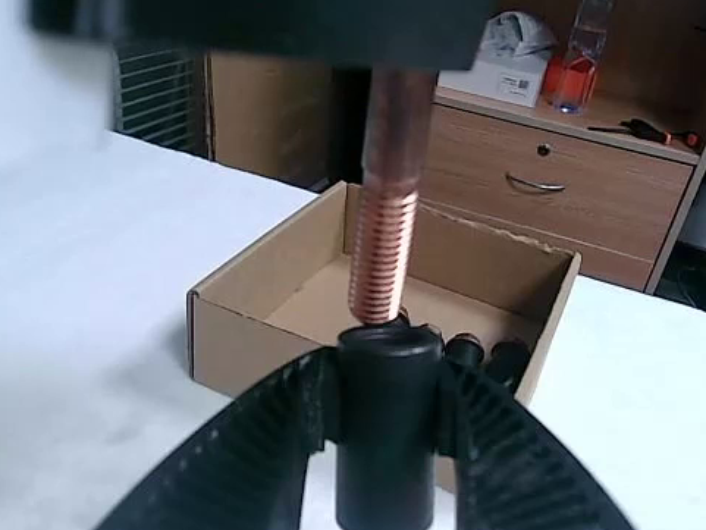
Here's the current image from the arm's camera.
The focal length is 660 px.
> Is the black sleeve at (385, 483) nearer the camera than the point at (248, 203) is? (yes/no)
Yes
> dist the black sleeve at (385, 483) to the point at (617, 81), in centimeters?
132.8 centimeters
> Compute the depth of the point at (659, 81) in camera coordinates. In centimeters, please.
124.7 centimeters
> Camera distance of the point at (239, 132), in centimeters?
127.8 centimeters
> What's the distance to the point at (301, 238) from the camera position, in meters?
0.374 meters
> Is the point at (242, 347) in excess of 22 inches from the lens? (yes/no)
No
